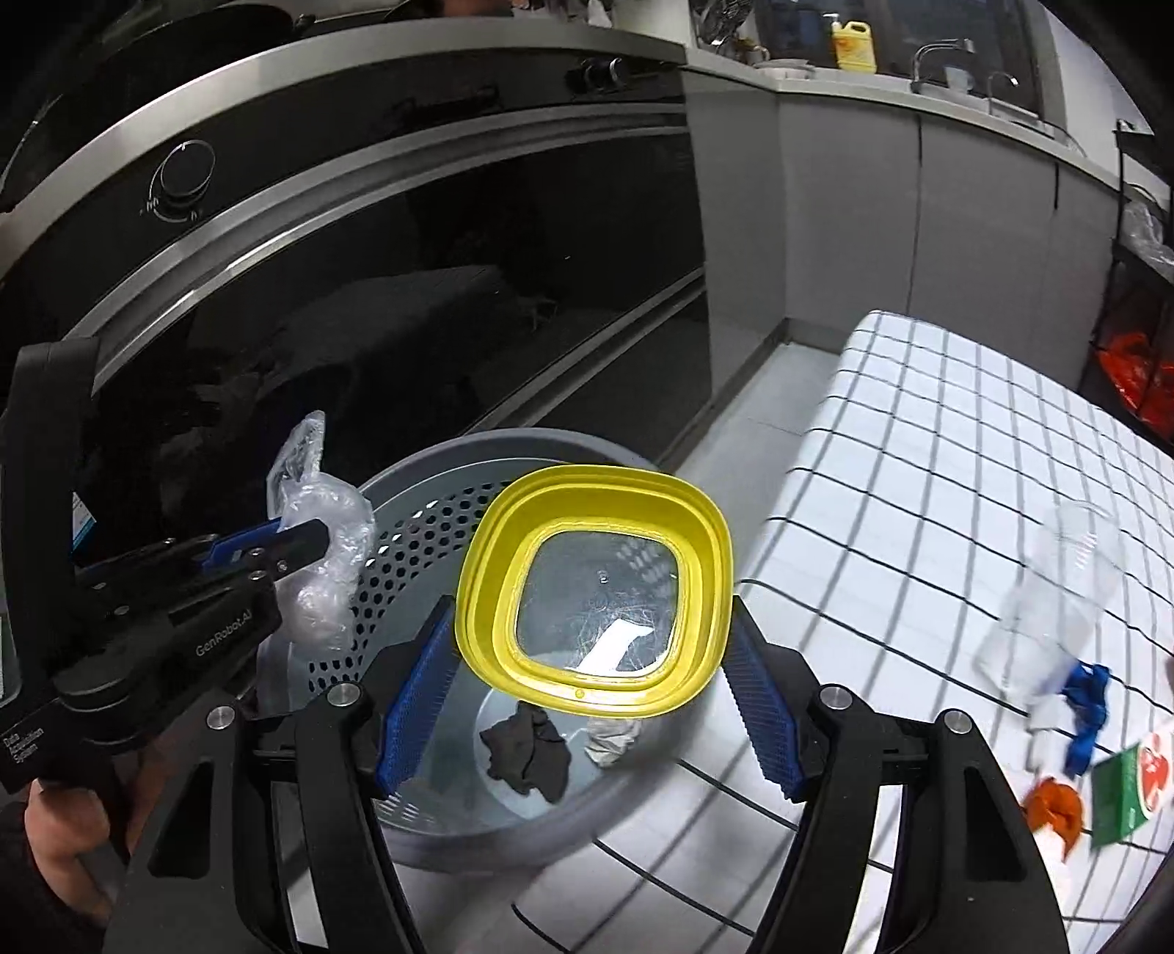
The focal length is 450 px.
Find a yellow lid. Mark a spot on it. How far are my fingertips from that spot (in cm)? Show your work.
Where the fingertips would meet: pixel (593, 624), depth ≈ 12.9 cm
Yellow lid: pixel (507, 558), depth ≈ 12.9 cm
Ahead = object depth − fingertip depth = 12.9 − 12.9 = 0.0 cm
Right of the fingertips ≈ -2.5 cm
Down from the fingertips ≈ -2.0 cm
Total distance = √(ahead² + right² + down²) = √(0.0² + (-2.5)² + (-2.0)²) = 3.2 cm
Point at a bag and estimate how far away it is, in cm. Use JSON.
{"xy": [348, 550], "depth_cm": 18.2}
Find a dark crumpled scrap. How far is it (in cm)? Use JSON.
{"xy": [529, 756], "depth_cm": 35.2}
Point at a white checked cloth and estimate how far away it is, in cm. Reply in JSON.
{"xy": [954, 456], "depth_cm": 24.2}
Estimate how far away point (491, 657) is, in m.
0.11
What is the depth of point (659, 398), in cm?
72.9
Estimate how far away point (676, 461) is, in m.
0.88
